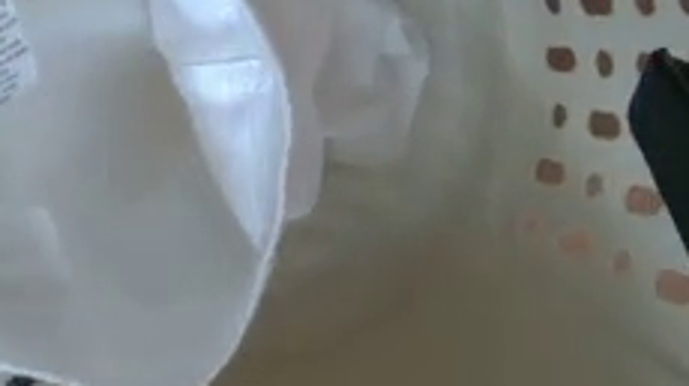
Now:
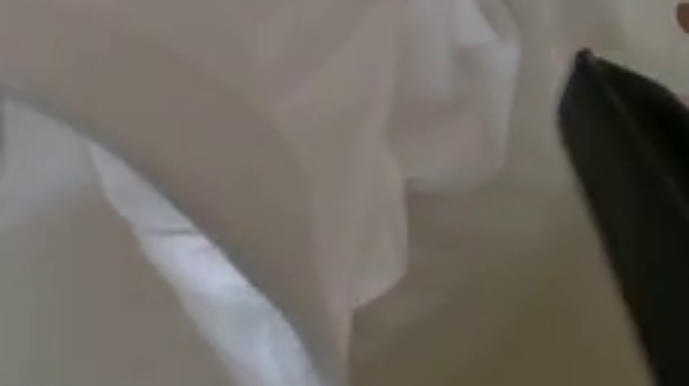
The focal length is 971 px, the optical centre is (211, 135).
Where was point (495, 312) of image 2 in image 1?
[380, 264]
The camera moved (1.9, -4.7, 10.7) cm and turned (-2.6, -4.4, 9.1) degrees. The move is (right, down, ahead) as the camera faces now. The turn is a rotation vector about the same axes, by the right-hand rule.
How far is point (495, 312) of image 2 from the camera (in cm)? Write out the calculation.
Match in image 1: (380, 264)
Lens distortion: small
Without the rotation = (380, 264) rotated by (2.6, 4.4, -9.1) degrees = (472, 187)
Disparity in y = 187 − 312 = -125 px
Pixels from centre = 187 − 135 = 52 px
Depth = (focal length × move down − pixels from centre × move ahead) ÷ disparity = (971 × (-4.7) − 52 × 10.7) ÷ (-125) = (-4563.7 − 556.4) ÷ (-125) = -5120.1 ÷ (-125) = 41.0 cm
